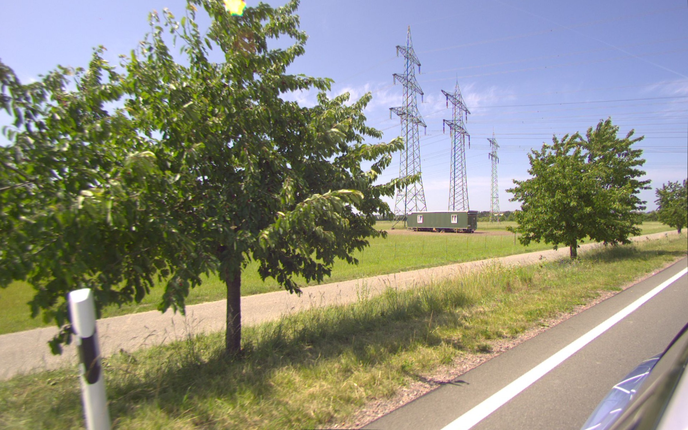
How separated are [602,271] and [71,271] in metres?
12.1

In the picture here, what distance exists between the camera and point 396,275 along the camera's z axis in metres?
15.4

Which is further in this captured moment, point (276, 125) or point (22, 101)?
point (276, 125)

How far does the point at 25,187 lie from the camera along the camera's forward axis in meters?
3.69

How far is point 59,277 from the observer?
3.59 m

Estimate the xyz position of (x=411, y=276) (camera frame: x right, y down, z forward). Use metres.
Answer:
(3.08, 2.69, 15.24)

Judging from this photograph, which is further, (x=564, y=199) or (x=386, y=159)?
(x=564, y=199)

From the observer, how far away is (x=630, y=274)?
8681mm

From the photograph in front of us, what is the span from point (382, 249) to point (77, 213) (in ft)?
80.9

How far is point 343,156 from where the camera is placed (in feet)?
17.0

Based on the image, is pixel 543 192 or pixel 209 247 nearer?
pixel 209 247

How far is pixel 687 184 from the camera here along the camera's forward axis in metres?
35.0

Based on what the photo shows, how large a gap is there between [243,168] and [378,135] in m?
3.23

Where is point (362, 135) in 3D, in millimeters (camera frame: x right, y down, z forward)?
(381, -1208, 5933)

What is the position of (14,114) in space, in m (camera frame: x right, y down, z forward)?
(-3.17, -0.90, 3.46)

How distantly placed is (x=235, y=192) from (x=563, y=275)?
9.09 m

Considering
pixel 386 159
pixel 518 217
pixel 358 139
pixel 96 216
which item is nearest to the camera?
pixel 96 216

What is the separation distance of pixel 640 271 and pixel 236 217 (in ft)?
34.8

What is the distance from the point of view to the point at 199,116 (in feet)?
15.2

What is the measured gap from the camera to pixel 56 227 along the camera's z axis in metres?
2.84

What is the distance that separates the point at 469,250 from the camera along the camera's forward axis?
84.1 ft

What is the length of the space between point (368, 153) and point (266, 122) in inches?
54.6

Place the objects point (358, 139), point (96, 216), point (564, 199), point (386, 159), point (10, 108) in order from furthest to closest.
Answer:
1. point (564, 199)
2. point (386, 159)
3. point (358, 139)
4. point (10, 108)
5. point (96, 216)
